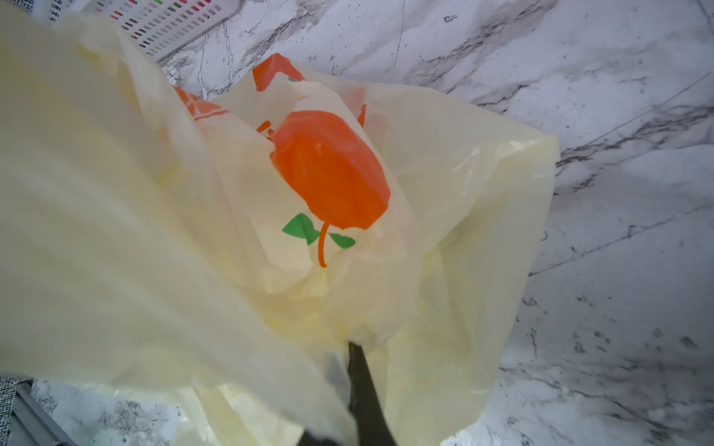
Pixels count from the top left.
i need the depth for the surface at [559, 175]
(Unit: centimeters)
14.1 centimeters or so.
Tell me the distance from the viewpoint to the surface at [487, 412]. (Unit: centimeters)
14.0 centimeters, roughly.
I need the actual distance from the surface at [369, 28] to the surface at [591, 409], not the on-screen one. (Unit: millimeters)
I'd say 277 millimeters.
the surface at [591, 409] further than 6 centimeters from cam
yes
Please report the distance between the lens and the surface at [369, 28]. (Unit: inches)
That's 8.6 inches.
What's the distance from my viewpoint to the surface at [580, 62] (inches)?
Approximately 5.7 inches.
